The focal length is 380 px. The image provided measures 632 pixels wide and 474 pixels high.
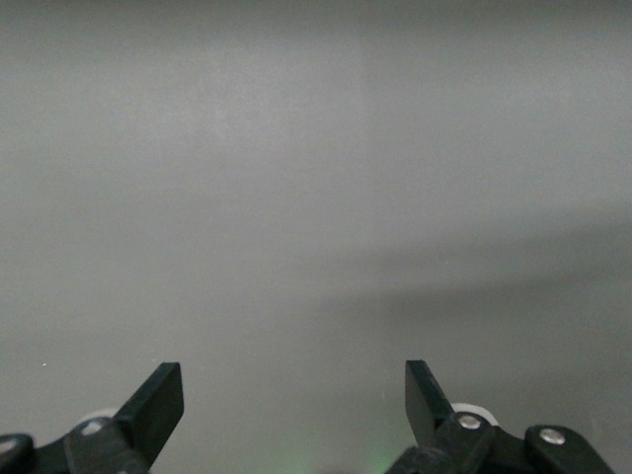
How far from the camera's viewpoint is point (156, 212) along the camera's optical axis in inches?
23.01

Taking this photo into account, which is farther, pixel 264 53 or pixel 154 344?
pixel 154 344

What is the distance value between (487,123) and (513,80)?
6.9cm

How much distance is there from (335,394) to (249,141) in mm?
432

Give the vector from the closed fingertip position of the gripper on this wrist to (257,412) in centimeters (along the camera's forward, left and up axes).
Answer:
(48.5, 9.5, -22.9)

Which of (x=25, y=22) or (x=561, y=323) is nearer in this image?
(x=25, y=22)

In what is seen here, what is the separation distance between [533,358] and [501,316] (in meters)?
0.096

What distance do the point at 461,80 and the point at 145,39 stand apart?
45.2cm

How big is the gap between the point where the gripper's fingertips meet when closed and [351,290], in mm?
446

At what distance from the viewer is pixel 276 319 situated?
617 mm

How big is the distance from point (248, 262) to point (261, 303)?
0.071 meters

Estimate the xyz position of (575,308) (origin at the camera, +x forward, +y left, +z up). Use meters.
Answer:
(0.608, -0.411, -0.108)

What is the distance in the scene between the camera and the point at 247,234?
590 millimetres

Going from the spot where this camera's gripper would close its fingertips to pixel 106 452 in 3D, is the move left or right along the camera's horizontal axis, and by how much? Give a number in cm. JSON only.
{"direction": "left", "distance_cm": 4.1}

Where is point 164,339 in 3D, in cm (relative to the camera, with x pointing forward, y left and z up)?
(62.5, 25.4, -16.1)

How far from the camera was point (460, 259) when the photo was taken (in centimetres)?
59.4

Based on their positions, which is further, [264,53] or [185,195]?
[185,195]

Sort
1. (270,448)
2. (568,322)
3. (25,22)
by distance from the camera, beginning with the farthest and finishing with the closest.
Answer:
(270,448)
(568,322)
(25,22)

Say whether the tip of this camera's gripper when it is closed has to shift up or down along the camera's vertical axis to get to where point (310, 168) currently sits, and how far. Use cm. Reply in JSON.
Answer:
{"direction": "up", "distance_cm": 17.0}

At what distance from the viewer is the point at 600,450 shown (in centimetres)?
65.6

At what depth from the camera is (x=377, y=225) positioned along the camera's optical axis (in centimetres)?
58.5

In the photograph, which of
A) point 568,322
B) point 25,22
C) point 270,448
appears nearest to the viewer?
point 25,22

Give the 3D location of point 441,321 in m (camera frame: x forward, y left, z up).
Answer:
(0.614, -0.198, -0.129)

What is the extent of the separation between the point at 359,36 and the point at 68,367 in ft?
2.294

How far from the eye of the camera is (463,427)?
0.335 feet

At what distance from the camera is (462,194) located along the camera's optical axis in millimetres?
574

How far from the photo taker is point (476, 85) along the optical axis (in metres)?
0.544
